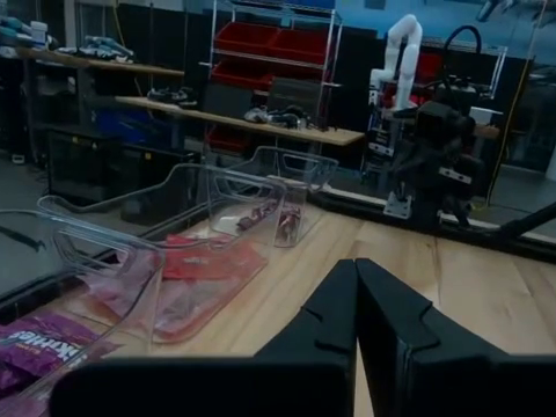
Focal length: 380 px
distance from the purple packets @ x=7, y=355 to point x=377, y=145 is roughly 1.7 ft
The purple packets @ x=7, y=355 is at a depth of 0.9 ft.
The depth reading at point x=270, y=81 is 11.8 ft.
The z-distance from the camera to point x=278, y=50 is 12.1 ft.
